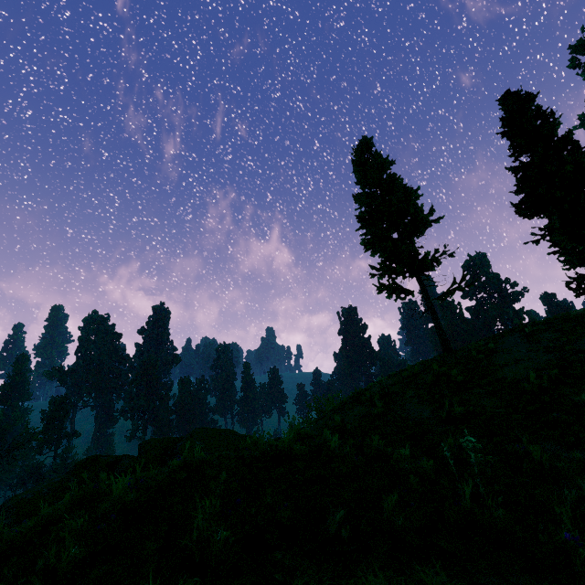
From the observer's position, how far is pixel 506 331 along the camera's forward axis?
44.4 feet

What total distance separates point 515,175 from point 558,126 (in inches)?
125

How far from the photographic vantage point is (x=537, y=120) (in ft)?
63.1

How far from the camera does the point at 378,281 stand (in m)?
18.6

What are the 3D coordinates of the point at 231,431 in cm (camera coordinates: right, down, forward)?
(-252, 578, 1213)

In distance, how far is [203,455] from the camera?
5.51 meters

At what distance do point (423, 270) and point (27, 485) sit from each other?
95486 mm

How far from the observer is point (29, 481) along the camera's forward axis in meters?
66.4

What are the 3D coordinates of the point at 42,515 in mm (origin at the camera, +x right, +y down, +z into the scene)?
(-3589, 3195, 4199)

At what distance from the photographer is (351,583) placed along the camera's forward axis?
77.6 inches

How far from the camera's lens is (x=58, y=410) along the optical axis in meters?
74.8

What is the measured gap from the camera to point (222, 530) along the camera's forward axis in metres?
2.40

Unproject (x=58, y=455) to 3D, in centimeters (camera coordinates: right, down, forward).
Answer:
(-5456, 3797, 6806)

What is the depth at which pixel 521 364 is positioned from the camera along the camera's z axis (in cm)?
987

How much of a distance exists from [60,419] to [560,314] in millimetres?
99203
